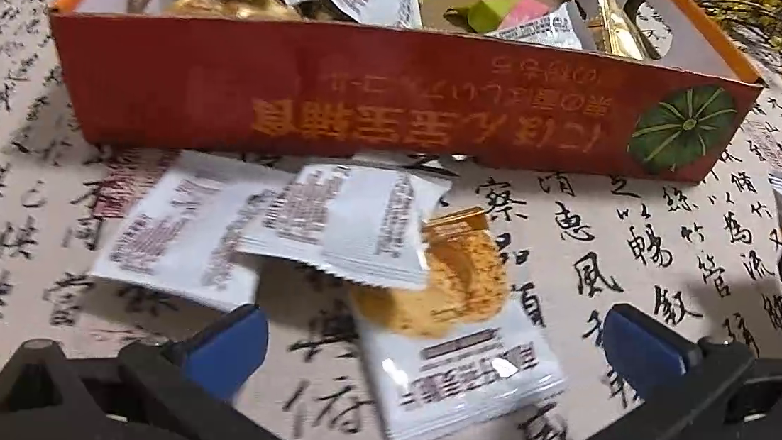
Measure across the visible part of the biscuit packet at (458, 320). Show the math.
Actual size: about 5.5 cm
Edge pixels: (363, 355), (516, 300)
Size in the image = sqrt((516 - 363)^2 + (355 - 300)^2) = 163 px
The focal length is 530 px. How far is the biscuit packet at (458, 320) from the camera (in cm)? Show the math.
Distance = focal length * actual size / size in the image = 530 * 5.5 / 163 = 17.9 cm
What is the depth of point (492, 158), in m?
0.24
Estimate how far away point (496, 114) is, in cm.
22.3
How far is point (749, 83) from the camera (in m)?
0.23
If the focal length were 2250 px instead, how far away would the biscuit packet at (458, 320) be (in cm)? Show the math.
Distance = focal length * actual size / size in the image = 2250 * 5.5 / 163 = 75.9 cm
